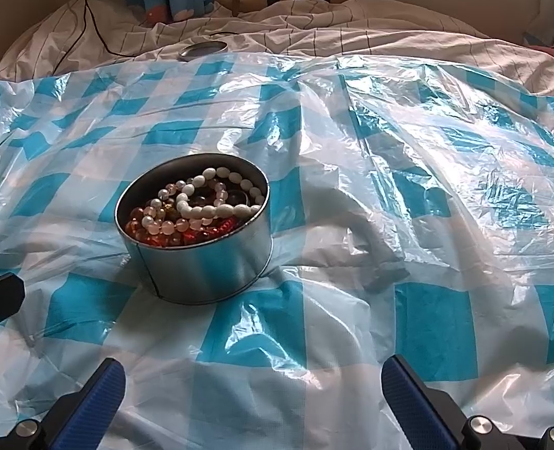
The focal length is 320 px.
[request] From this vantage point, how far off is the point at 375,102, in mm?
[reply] About 340 millimeters.
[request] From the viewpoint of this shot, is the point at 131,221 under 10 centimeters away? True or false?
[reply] False.
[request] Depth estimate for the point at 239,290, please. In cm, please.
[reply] About 18.6 centimeters.
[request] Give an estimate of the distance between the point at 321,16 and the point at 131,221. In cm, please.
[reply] About 72.0 centimeters.
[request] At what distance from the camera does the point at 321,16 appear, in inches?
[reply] About 25.5 inches.
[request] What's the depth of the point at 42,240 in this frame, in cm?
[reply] About 20.3 centimeters.
